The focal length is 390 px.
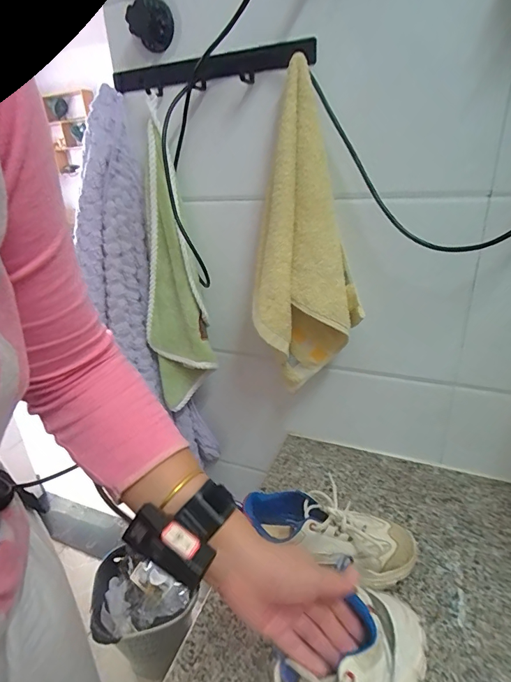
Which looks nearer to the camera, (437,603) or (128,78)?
(437,603)

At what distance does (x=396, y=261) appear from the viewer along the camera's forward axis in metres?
0.587

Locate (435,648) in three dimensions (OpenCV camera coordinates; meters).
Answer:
(0.211, 0.360, 0.459)

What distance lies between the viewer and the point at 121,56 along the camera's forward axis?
671mm

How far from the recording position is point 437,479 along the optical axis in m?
0.702

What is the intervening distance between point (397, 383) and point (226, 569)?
487 mm

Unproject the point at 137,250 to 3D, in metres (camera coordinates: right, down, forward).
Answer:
(-0.221, -0.169, 0.732)

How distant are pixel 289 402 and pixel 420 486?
283mm

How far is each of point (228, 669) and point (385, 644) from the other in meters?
0.213

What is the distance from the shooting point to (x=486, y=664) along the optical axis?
0.444 metres

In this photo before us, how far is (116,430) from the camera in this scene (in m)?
0.340

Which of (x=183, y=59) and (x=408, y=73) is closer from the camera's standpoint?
(x=183, y=59)

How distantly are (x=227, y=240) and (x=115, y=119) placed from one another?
28.4cm

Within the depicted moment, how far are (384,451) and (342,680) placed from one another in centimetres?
49.9

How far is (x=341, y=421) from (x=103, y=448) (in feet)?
1.860

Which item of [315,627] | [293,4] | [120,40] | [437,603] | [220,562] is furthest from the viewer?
[120,40]

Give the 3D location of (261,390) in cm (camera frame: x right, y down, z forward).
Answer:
(1.3, 10.7, 83.5)

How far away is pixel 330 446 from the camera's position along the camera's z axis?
799 mm

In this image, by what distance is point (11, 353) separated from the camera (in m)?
0.237

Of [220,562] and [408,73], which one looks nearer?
[220,562]

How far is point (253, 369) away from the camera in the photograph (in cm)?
82.1

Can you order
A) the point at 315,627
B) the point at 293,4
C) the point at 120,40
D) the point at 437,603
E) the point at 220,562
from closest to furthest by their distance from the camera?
the point at 220,562 < the point at 315,627 < the point at 437,603 < the point at 293,4 < the point at 120,40

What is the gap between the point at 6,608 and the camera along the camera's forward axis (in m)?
0.349
